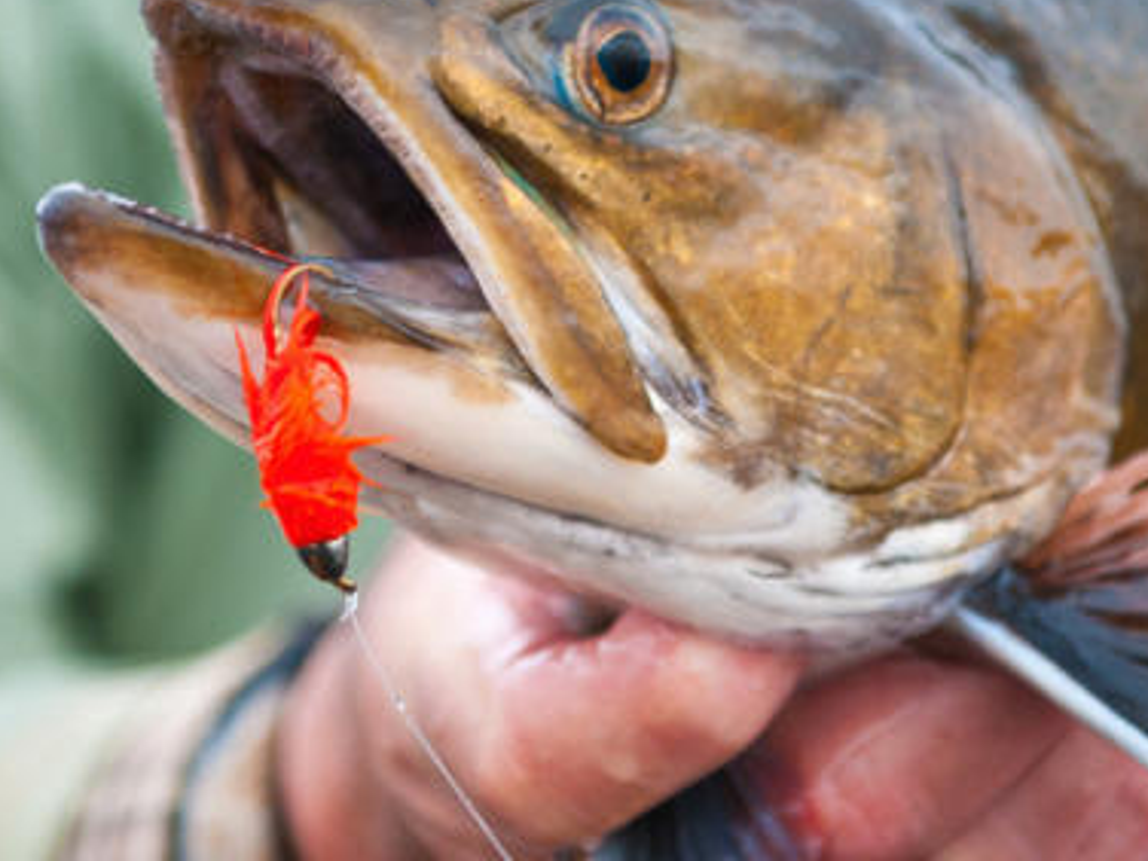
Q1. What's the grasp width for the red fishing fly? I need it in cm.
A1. around 1.5 centimeters

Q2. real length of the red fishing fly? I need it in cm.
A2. around 3.5 centimeters

